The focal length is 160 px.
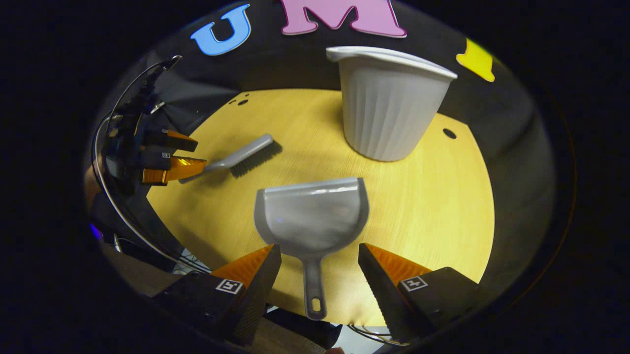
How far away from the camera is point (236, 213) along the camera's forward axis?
0.299 metres

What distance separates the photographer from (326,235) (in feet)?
0.825

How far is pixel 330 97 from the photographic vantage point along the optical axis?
1.679 ft

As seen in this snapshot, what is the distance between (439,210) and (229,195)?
18.35 inches

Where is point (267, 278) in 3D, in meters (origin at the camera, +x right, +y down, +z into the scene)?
(-0.037, 0.085, 0.096)

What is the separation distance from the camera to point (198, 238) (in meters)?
0.271

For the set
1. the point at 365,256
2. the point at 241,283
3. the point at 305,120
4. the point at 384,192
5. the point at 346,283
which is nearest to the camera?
the point at 241,283

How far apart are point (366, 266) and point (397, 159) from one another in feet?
0.920

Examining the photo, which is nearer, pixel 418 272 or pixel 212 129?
pixel 418 272

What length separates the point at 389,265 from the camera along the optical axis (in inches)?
3.57

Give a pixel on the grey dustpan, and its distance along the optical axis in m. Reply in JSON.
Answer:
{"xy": [313, 216], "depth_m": 0.272}

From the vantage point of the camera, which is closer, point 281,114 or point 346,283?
point 346,283

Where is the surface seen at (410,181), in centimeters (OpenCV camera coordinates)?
(20.3, 0.1, 29.6)

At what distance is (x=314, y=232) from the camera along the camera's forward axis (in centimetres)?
25.7

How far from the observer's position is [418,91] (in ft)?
0.465

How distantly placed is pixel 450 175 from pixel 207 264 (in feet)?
1.998

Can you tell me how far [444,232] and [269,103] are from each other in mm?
727

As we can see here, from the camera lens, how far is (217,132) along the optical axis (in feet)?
1.620
